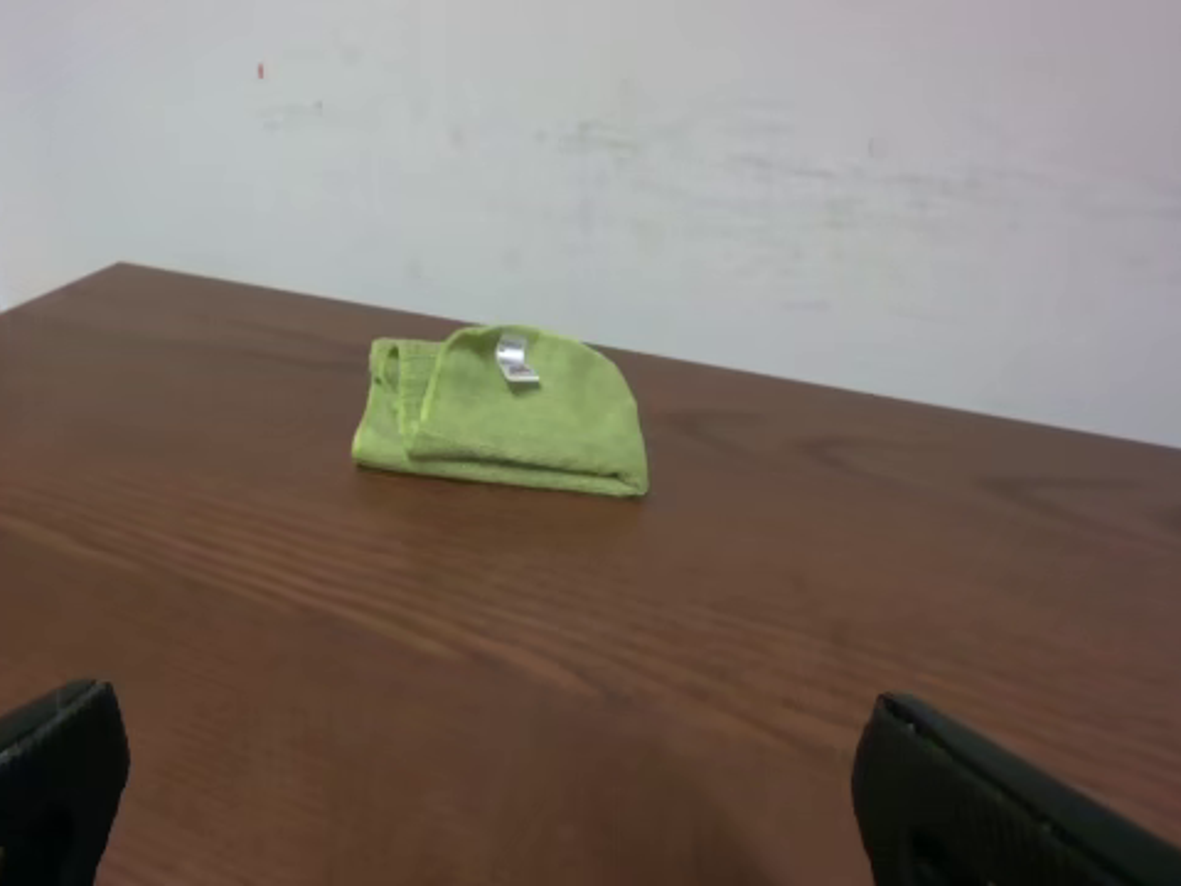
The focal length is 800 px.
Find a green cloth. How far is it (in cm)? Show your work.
Pixel: (461, 427)
Endpoints: (370, 391), (635, 418)
Span in the image = sqrt((635 - 370)^2 + (418 - 391)^2) = 266 px
Physical span: about 15.9 cm
Distance from the camera = focal length * physical span / span in the image = 800 * 15.9 / 266 = 47.8 cm
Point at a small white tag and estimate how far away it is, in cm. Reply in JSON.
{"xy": [510, 345], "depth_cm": 50.1}
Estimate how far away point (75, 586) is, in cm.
36.5
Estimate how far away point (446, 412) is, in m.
0.462
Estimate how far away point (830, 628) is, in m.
0.368
